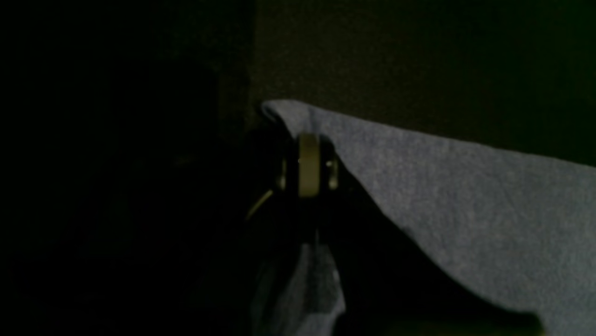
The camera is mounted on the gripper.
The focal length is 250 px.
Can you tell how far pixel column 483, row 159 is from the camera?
140 mm

